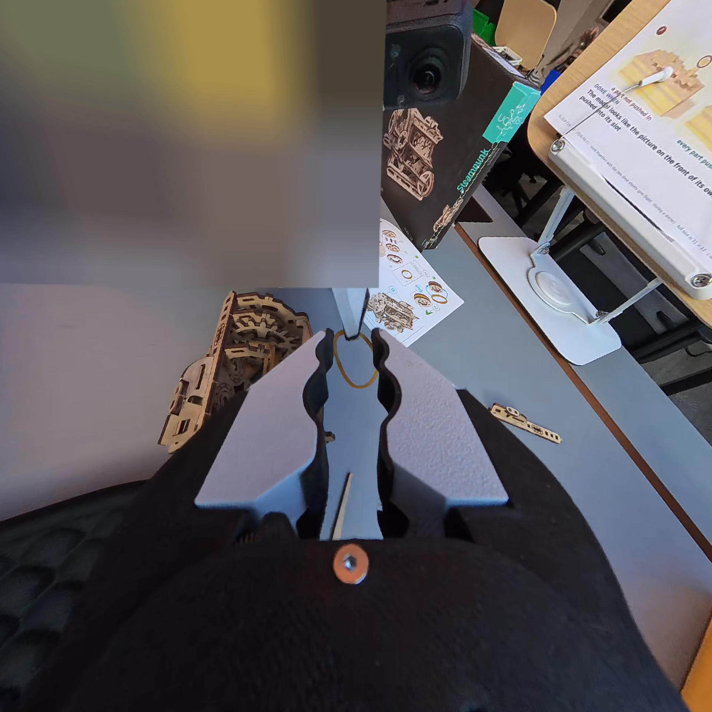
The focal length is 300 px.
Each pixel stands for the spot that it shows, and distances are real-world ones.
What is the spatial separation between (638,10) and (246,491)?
526 mm

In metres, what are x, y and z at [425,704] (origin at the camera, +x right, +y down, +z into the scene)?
(0.009, 0.043, 0.037)

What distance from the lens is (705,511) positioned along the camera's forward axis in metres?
0.323

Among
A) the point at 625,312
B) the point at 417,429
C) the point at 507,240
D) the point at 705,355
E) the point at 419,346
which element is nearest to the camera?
the point at 417,429

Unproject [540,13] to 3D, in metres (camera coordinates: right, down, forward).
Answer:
(0.895, -1.659, 1.446)

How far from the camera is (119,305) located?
208 millimetres

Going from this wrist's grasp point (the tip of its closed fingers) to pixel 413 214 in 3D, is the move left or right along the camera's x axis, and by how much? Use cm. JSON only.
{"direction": "right", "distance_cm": 7.1}

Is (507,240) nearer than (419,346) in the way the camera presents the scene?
No

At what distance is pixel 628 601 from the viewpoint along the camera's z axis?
0.234 metres

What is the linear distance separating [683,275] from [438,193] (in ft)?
0.757

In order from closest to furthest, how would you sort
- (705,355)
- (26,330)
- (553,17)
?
(26,330)
(553,17)
(705,355)

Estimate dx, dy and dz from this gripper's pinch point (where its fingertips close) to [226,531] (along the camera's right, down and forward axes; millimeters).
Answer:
(-24, 47, -95)

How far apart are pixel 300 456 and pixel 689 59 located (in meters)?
0.470

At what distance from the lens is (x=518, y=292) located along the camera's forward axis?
1.335 ft

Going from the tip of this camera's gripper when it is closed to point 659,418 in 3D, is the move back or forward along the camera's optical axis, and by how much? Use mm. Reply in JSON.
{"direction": "forward", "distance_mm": 231}

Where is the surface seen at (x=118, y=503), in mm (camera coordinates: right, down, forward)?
(-112, 70, 141)

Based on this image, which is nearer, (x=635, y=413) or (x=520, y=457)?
(x=520, y=457)

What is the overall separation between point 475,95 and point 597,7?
5391 millimetres

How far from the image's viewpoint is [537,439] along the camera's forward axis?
28.8 centimetres

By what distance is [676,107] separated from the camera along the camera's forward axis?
27.3 centimetres

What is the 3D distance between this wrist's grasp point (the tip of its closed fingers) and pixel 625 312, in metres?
1.345

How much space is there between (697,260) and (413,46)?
29.2 cm

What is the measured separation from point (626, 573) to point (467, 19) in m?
0.399

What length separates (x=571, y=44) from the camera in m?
2.718

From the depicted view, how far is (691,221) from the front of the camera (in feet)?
0.875

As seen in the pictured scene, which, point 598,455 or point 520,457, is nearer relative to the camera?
point 520,457

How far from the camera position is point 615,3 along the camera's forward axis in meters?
3.293
